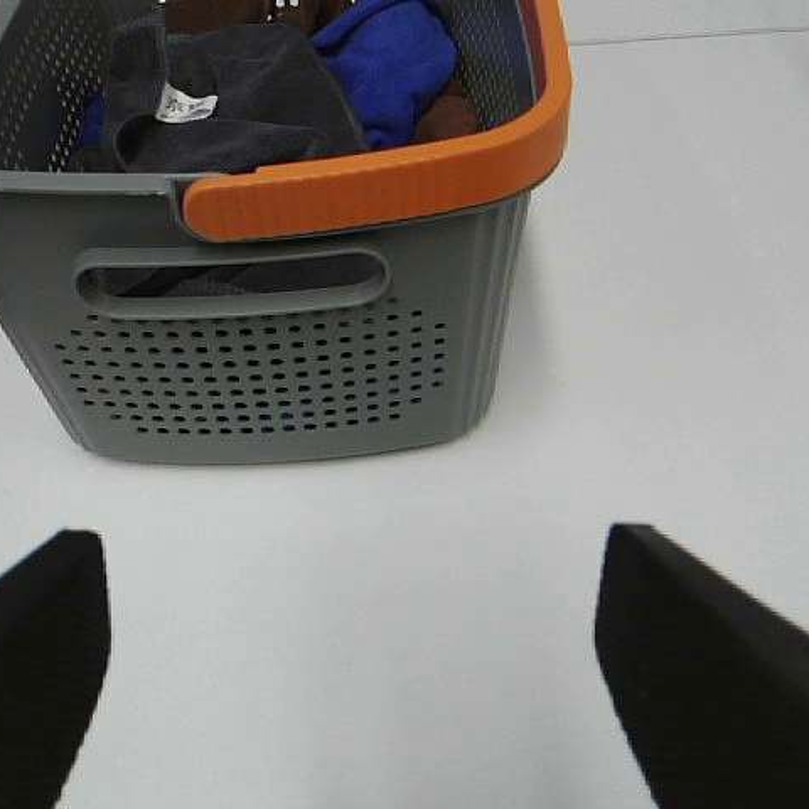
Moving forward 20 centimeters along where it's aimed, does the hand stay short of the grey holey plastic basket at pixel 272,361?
Yes.

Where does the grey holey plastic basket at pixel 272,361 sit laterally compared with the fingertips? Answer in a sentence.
For the fingers to line up with the grey holey plastic basket at pixel 272,361, the hand should shift 3 centimeters left.

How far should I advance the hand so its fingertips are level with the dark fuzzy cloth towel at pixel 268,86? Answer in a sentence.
In the gripper's forward direction, the gap from the tips to the dark fuzzy cloth towel at pixel 268,86 measures 43 centimeters.

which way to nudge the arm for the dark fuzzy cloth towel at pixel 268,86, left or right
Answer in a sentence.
The dark fuzzy cloth towel at pixel 268,86 is positioned to the gripper's left.

